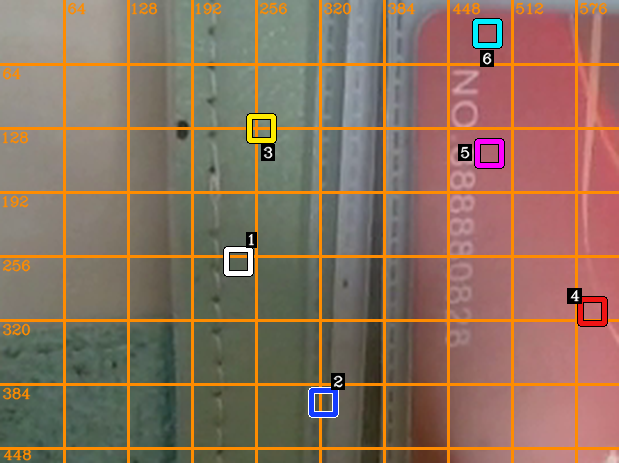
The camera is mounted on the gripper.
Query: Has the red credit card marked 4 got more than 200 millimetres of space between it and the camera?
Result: No
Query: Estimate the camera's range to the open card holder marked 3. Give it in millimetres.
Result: 80 millimetres
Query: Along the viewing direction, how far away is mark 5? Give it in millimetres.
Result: 83 millimetres
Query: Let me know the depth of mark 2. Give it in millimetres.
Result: 86 millimetres
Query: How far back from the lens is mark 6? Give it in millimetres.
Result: 80 millimetres
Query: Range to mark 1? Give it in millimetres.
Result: 81 millimetres
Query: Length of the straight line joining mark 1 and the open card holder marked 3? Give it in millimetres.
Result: 12 millimetres
